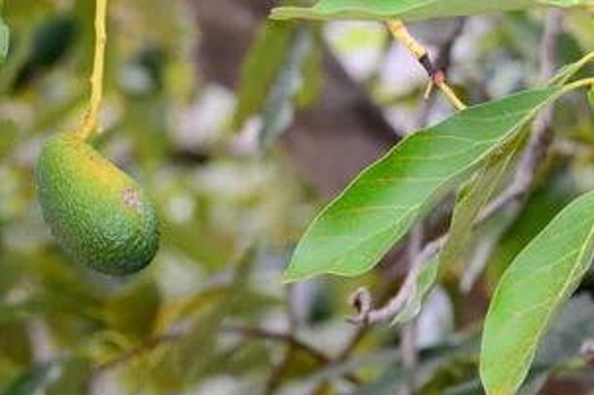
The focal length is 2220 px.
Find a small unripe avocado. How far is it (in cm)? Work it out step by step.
Location: (95, 207)
Edges: (44, 144), (142, 268)
Size in the image = √((142 - 44)² + (268 - 144)²) = 158 px
True size ≈ 6.3 cm
Depth = focal length × true size / size in the image = 2220 × 6.3 / 158 = 88.5 cm
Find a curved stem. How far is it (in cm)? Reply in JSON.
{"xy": [101, 8], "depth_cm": 89.0}
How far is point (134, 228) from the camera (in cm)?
88.6
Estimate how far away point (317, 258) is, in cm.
85.0
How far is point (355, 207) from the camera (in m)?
0.851
